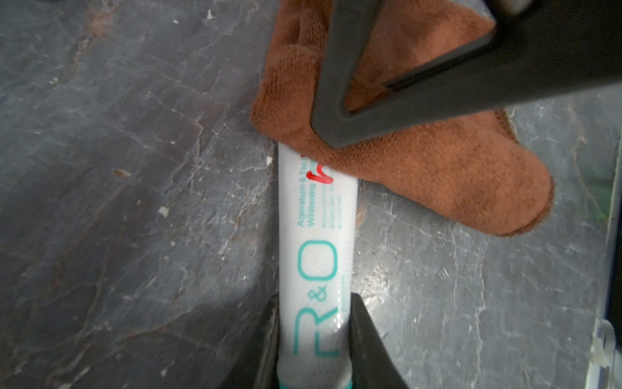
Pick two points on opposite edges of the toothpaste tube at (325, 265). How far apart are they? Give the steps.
True size ≈ 2.9 cm
Edges: (279, 265), (352, 266)
Apparent size = √((352 - 279)² + (266 - 265)²) = 73 px
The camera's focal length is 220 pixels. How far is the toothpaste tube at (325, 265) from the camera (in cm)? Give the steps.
Depth = focal length · true size / apparent size = 220 · 2.9 / 73 = 8.7 cm
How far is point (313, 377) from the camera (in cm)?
7.6
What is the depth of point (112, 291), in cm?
8.5
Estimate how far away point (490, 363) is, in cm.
11.3
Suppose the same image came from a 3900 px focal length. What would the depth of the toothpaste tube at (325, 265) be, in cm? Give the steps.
Depth = focal length · true size / apparent size = 3900 · 2.9 / 73 = 154.9 cm
